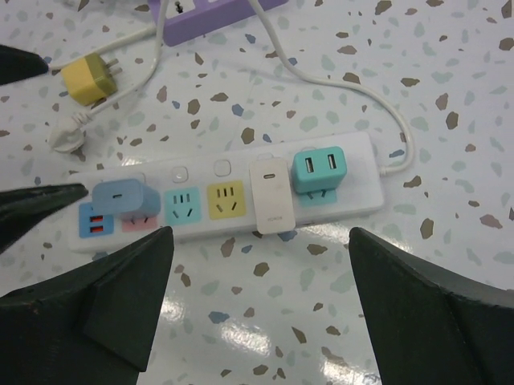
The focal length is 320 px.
Projected onto the approach axis, the distance from the fingertips to the teal adapter at pixel (320,168) comes to 3.7 inches.
Looking down the gripper's axis, the fingertips are behind the white adapter at pixel (270,182) by 3.0 inches.
The white power strip at pixel (357,196) is positioned to the gripper's right.
